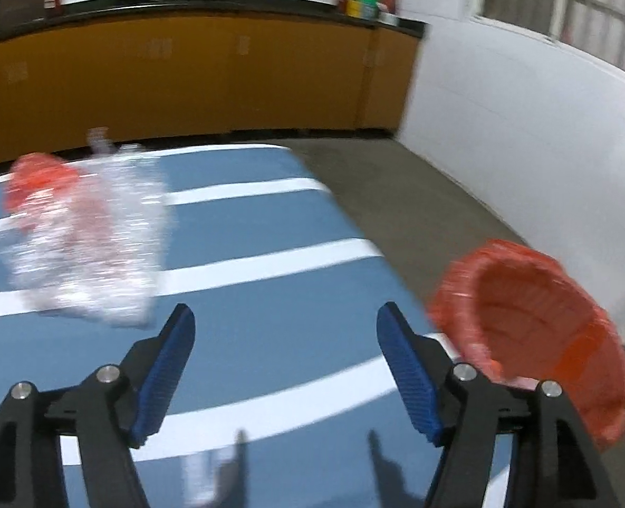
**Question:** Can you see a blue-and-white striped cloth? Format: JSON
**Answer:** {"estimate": true}

